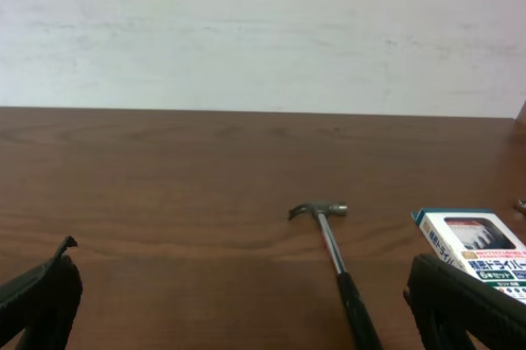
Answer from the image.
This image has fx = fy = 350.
If someone said the camera shows the hammer at (322, 208) on the gripper's left, would you agree or disagree?
Answer: disagree
Which direction in the picture, left or right, would the hammer at (322, 208) travel if it were pushed directly away from the gripper?
Answer: right
